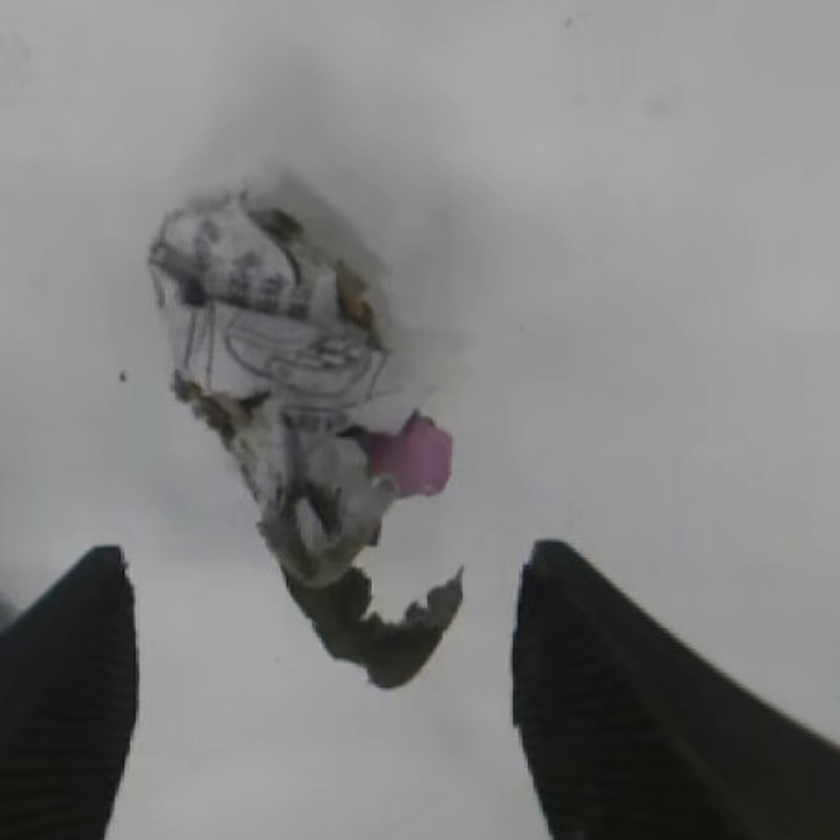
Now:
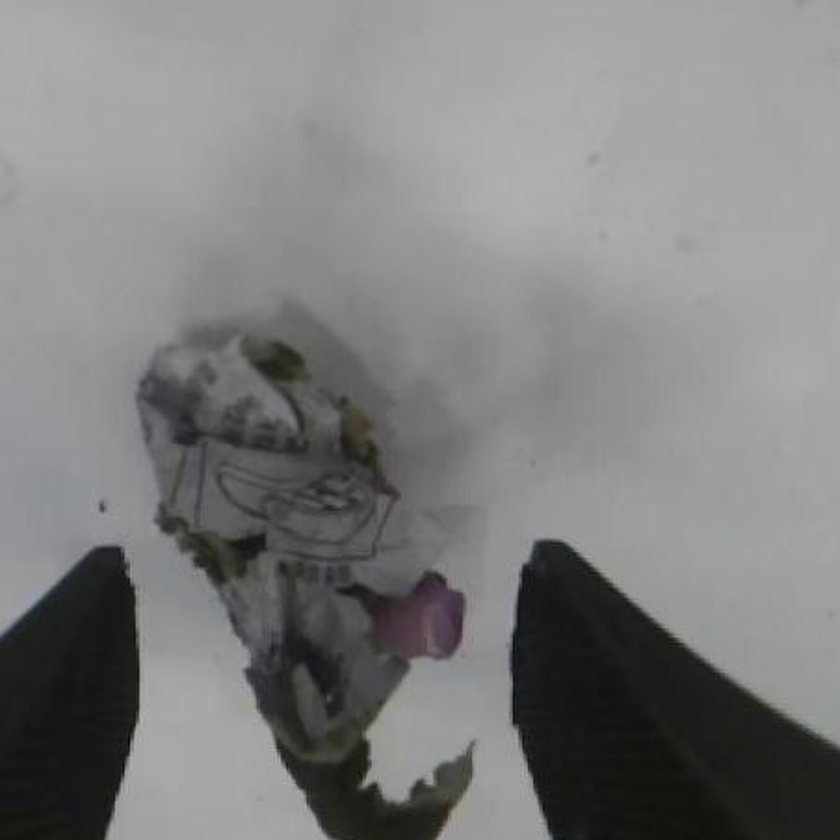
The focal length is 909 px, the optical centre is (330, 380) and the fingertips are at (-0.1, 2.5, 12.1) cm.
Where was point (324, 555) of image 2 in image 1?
[324, 406]
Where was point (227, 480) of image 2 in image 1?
[235, 342]
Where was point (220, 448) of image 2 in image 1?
[227, 311]
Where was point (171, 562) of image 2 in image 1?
[187, 425]
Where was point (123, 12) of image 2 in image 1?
out of view
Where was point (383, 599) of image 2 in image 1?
[376, 437]
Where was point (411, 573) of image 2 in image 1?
[402, 413]
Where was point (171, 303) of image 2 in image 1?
[178, 173]
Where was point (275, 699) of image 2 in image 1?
[282, 535]
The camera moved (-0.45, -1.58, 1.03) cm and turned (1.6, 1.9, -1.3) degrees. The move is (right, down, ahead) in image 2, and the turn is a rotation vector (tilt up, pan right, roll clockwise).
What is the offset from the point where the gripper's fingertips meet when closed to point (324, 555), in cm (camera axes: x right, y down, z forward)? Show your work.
Match in image 1: (324, 406)
Lens distortion: small
With the camera's turn undone = (324, 406) rotated by (-1.6, -1.9, 1.3) degrees = (293, 431)
Disparity in y = 431 − 555 = -124 px
Pixels from centre = 431 − 380 = 51 px
Depth = (focal length × move down − pixels from centre × move ahead) ÷ disparity = (909 × (-1.58) − 51 × 1.03) ÷ (-124) = (-1436.22 − 52.53) ÷ (-124) = -1488.75 ÷ (-124) = 12.0 cm
Right of the camera = (x − centre x) × depth ÷ focal length = (324 − 330) × 12.0 ÷ 909 = -0.1 cm
Down from the camera = (y − centre y) × depth ÷ focal length = (555 − 380) × 12.0 ÷ 909 = 2.3 cm
From the fingertips = (right, down, depth) − fingertips = (-0.1, 2.3, 12.0) − (-0.1, 2.5, 12.1) = (0.0, -0.2, -0.1) cm
Would closing now pinch that exact spot? yes
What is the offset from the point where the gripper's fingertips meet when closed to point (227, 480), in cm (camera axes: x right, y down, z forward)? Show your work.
Match in image 1: (235, 342)
Lens distortion: small
With the camera's turn undone = (235, 342) rotated by (-1.6, -1.9, 1.3) degrees = (205, 365)
Disparity in y = 365 − 480 = -115 px
Pixels from centre = 365 − 380 = -15 px
Depth = (focal length × move down − pixels from centre × move ahead) ÷ disparity = (909 × (-1.58) − (-15) × 1.03) ÷ (-115) = (-1436.22 − (-15.45)) ÷ (-115) = -1420.77 ÷ (-115) = 12.4 cm
Right of the camera = (x − centre x) × depth ÷ focal length = (227 − 330) × 12.4 ÷ 909 = -1.4 cm
Down from the camera = (y − centre y) × depth ÷ focal length = (480 − 380) × 12.4 ÷ 909 = 1.4 cm
From the fingertips = (right, down, depth) − fingertips = (-1.4, 1.4, 12.4) − (-0.1, 2.5, 12.1) = (-1.3, -1.1, 0.3) cm
Would closing now pinch that exact spot? maybe
